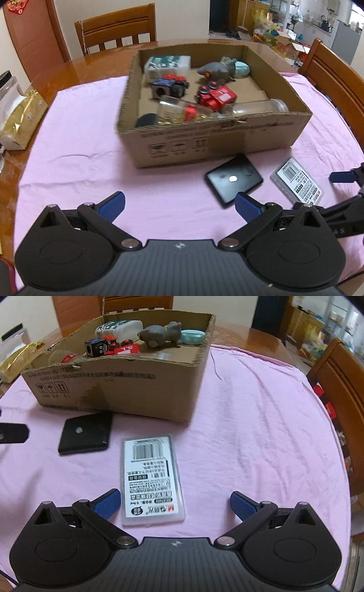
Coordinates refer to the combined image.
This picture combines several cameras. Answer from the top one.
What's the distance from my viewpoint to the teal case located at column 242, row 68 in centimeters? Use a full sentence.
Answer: The distance between the camera and the teal case located at column 242, row 68 comes out to 31.1 cm.
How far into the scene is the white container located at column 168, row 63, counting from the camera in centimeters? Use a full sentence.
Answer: As far as I can tell, the white container located at column 168, row 63 is 27.6 cm from the camera.
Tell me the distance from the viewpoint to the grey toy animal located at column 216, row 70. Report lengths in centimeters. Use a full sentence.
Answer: The distance between the camera and the grey toy animal located at column 216, row 70 comes out to 26.5 cm.
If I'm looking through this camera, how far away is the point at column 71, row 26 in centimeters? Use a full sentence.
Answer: The distance between the camera and the point at column 71, row 26 comes out to 125.2 cm.
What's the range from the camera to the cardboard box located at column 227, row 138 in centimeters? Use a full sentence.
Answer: The camera sees the cardboard box located at column 227, row 138 at a depth of 19.2 cm.
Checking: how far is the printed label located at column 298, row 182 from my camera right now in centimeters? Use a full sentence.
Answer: The estimated depth of the printed label located at column 298, row 182 from the camera is 19.3 cm.
